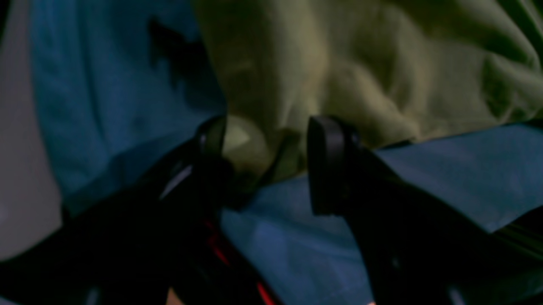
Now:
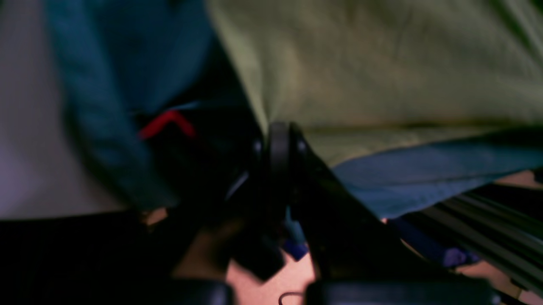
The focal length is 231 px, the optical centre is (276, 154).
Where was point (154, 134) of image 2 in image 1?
moved
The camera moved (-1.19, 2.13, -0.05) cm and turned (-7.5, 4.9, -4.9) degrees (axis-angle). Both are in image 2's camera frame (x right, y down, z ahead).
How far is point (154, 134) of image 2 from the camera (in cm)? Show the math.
Match in image 1: it moved, so can't triangulate
Depth by eye ≈ 10.5 cm
